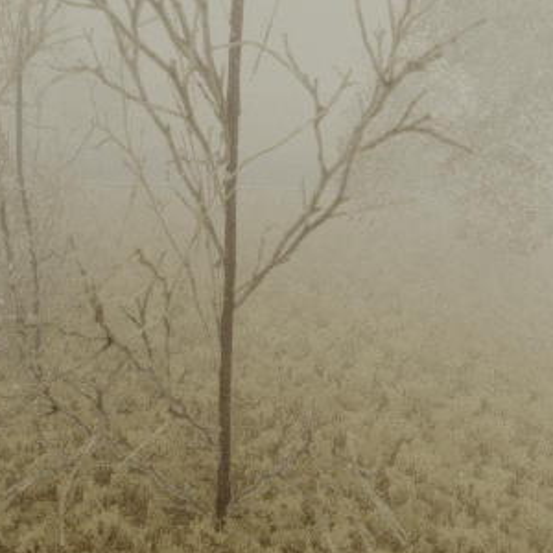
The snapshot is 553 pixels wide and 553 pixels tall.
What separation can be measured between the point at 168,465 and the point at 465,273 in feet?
37.2

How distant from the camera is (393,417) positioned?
36.1 ft

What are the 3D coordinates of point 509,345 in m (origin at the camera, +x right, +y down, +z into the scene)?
(5.83, 1.75, 14.38)

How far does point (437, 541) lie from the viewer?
28.7ft

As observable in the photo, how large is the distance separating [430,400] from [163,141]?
25.5 metres

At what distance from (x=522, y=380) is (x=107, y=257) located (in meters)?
11.4

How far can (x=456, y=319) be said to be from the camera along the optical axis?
1508cm

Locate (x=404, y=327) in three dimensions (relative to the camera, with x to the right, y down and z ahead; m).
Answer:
(3.34, 1.34, 15.02)

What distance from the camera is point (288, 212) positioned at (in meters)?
22.2

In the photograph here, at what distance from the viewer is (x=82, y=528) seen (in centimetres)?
811

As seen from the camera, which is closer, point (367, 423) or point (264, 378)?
point (367, 423)

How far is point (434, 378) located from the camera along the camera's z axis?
12.7 m

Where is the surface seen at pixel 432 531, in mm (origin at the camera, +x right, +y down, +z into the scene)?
(2389, 3903, 8761)

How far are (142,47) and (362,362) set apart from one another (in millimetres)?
8429

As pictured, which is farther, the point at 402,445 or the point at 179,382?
the point at 179,382

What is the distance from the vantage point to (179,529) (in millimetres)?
8761

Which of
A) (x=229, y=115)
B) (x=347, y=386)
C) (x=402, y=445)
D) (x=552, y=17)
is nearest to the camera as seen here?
(x=229, y=115)

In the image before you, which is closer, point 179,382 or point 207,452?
point 207,452

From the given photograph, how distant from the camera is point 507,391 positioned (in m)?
12.9

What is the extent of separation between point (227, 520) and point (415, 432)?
13.9 ft

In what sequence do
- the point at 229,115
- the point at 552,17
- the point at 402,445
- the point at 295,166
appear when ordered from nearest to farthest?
the point at 229,115 < the point at 402,445 < the point at 552,17 < the point at 295,166

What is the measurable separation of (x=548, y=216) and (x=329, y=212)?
1196cm

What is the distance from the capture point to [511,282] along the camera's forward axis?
60.7 feet
